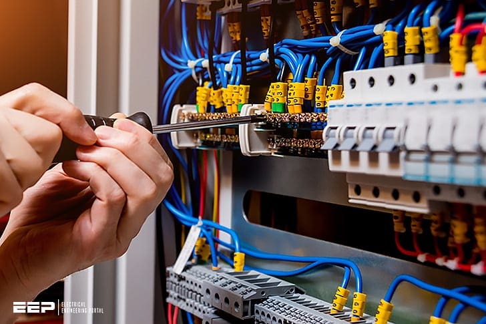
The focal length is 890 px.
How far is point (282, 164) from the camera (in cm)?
83.0
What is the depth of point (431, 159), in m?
0.616
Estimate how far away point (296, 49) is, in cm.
77.0
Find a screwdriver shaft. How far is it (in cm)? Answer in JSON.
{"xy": [208, 124], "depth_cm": 78.0}
